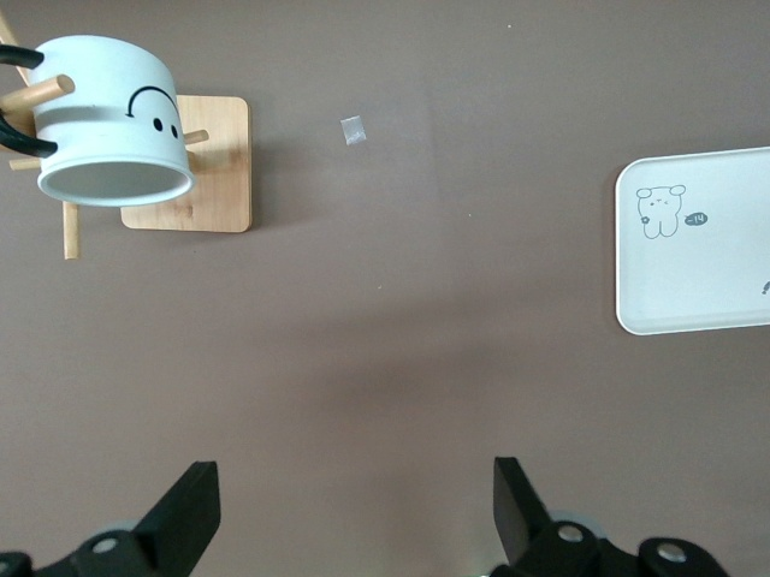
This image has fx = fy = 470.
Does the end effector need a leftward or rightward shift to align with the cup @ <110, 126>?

Left.

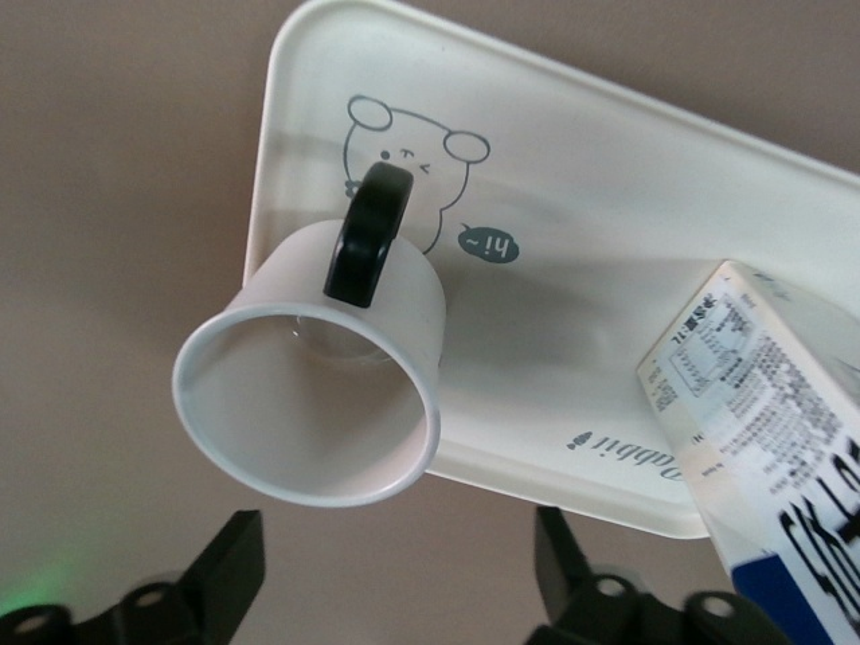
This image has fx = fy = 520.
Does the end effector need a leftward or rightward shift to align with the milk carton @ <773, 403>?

Right.

